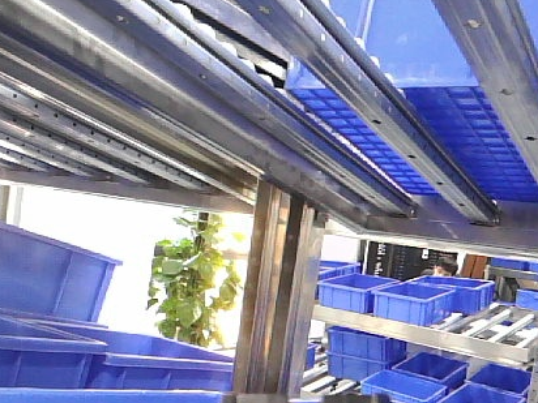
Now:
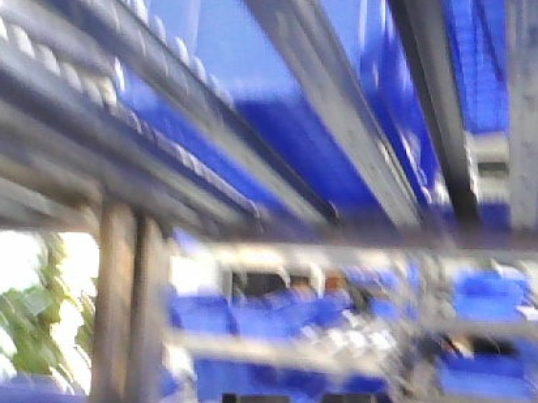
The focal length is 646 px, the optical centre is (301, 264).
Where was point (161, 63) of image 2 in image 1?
[333, 55]
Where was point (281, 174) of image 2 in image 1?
[443, 167]
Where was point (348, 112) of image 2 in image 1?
[529, 113]
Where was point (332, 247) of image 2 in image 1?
[489, 244]
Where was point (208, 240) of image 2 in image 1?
[359, 228]
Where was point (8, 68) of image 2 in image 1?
[190, 56]
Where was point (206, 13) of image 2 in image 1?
out of view
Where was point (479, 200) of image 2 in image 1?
out of view
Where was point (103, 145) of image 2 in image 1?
[269, 129]
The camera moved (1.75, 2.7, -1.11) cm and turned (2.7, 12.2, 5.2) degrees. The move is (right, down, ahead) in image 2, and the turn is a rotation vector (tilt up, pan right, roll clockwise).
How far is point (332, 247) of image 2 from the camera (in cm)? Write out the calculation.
Match in image 1: (489, 244)
Lens distortion: small
Corrected for the turn = (489, 244) rotated by (-2.7, -12.2, -5.2) degrees = (345, 264)
Parallax in y = 264 − 247 = 17 px
Pixels from centre = 264 − 264 = 0 px
Depth = (focal length × move down − pixels from centre × move ahead) ÷ parallax = (646 × 2.7 − 0 × (-1.11)) ÷ 17 = (1744.2 − 0) ÷ 17 = 1744.2 ÷ 17 = 102.6 cm
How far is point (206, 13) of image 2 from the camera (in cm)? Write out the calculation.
Match in image 1: out of view, so can't triangulate
Depth by eye ≈ 68.7 cm
